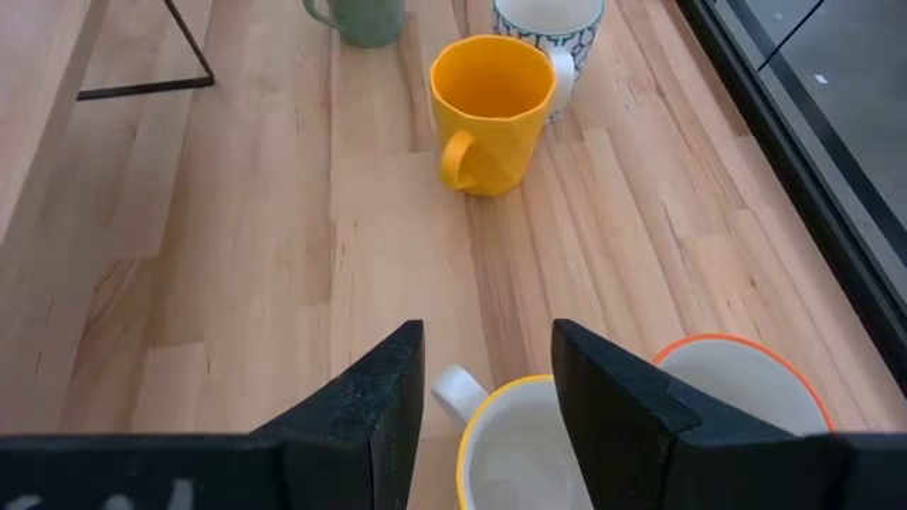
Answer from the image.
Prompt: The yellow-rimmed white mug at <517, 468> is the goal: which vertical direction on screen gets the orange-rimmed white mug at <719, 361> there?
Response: Down.

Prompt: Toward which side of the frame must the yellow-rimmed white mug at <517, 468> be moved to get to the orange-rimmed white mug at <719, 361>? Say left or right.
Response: Right.

